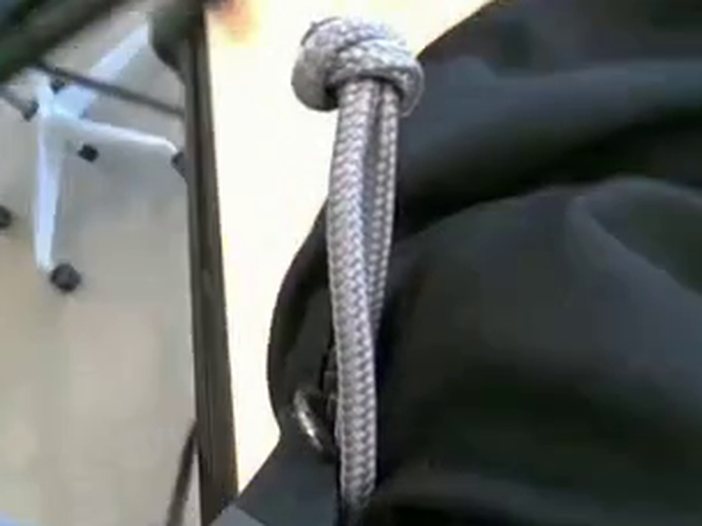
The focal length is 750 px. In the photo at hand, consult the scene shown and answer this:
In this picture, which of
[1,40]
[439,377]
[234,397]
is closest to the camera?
[439,377]

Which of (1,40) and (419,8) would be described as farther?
(1,40)

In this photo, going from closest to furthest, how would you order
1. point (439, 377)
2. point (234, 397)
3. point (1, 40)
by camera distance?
point (439, 377) → point (234, 397) → point (1, 40)

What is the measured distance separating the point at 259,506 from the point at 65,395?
143.1 cm

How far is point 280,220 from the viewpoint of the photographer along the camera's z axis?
1.187ft

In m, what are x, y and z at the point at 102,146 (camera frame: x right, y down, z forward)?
(-0.559, -0.260, 1.666)

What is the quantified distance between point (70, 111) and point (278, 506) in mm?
1791

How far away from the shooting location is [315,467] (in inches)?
3.29

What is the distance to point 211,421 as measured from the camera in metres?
0.33

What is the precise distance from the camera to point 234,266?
0.36 meters

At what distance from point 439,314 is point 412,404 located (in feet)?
0.04

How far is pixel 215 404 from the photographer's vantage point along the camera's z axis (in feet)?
1.08

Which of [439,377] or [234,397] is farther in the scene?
[234,397]

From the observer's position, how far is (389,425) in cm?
9.0

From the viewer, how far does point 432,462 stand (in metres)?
0.08

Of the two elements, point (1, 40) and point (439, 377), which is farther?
point (1, 40)

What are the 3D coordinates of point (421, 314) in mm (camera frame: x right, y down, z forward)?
(9, 7, 96)

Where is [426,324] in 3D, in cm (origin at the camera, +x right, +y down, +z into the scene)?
(0.9, 0.8, 9.5)

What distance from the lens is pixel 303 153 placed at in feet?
1.23

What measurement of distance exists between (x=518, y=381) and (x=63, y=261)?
1602 mm

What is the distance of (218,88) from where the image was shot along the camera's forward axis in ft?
1.42

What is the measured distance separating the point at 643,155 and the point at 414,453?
75mm
